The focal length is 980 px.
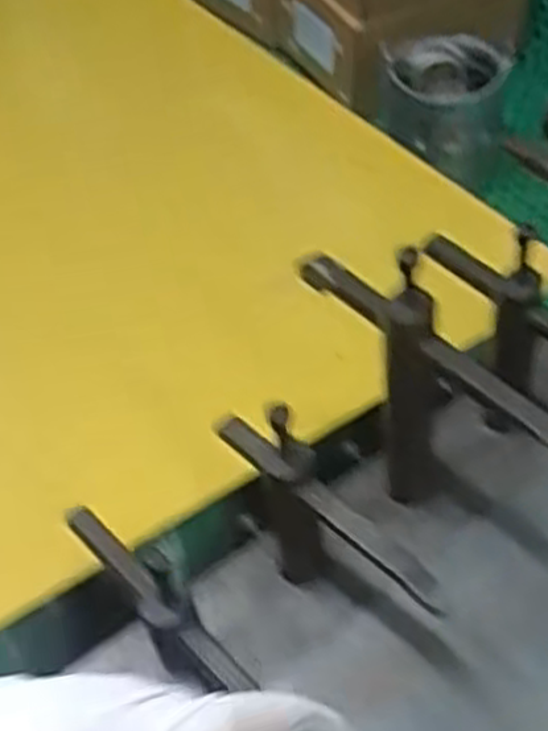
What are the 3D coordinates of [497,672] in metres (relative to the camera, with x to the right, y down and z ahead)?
(0.091, 0.126, 0.383)

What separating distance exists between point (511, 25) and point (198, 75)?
11.69 inches

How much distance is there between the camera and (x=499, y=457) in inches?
18.09

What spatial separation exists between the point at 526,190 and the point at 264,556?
1.673 ft

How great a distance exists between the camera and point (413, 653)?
393 millimetres

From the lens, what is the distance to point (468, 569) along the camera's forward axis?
0.410 metres

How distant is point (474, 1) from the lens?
35.99 inches

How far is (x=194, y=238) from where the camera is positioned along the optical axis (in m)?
1.121

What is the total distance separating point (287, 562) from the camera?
1.426ft

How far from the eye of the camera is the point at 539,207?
2.796 feet

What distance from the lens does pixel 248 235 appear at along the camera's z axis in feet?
3.557

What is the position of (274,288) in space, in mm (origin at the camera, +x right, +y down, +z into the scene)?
(2, -84, 1133)

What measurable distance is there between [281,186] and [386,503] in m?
0.557

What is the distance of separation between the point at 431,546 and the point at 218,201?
71.0 centimetres

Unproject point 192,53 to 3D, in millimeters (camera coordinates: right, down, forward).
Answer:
(-69, -271, 915)

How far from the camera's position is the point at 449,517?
0.434 m

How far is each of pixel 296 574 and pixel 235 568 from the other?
0.094 ft
